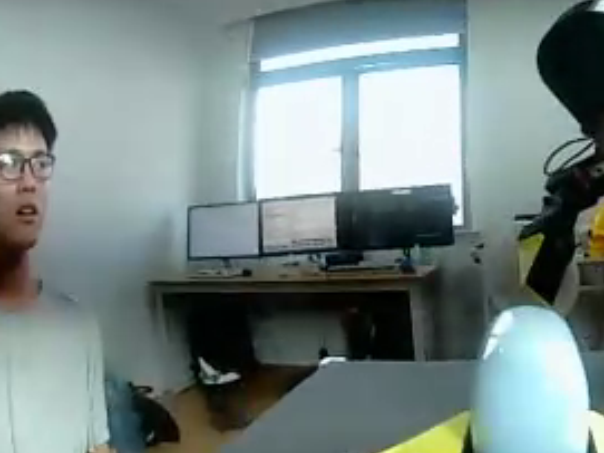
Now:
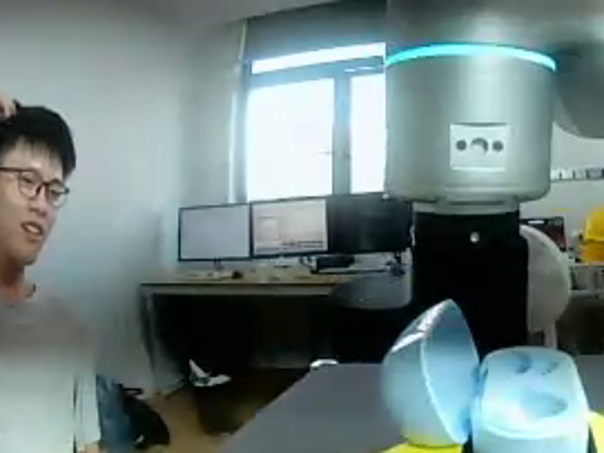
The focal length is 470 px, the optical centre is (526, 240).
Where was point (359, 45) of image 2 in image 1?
[366, 43]
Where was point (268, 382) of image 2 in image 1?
[277, 379]
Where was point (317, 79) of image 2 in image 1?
[325, 76]
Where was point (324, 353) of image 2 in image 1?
[332, 350]
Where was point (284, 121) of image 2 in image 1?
[292, 119]
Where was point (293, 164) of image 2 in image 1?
[301, 161]
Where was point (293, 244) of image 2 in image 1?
[302, 241]
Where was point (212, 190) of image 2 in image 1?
[222, 189]
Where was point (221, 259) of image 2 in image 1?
[231, 257]
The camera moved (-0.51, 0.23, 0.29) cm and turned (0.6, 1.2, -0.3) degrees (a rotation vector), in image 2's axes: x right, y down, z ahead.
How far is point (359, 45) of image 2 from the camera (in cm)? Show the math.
Match in image 1: (366, 43)
Lens distortion: too large to triangulate
Estimated depth: about 283.6 cm
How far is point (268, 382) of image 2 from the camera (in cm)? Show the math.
Match in image 1: (277, 379)
Lens distortion: too large to triangulate
Estimated depth: about 245.3 cm
